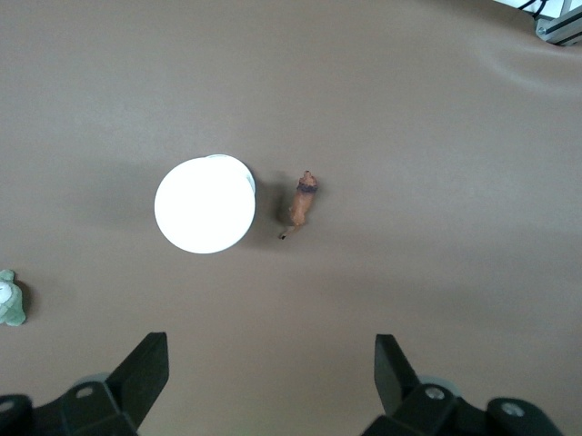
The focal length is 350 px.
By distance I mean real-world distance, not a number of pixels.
the point at (105, 160) / the point at (239, 99) distance ... 25.7 cm
depth at the point at (286, 133) ... 63.0 cm
the point at (164, 128) distance from viewpoint ... 61.1 cm
estimated depth of the point at (186, 173) ... 41.2 cm
nearer item, the point at (546, 351) vs the point at (239, 99) ... the point at (239, 99)
sensor-to-point at (105, 160) distance ... 60.9 cm
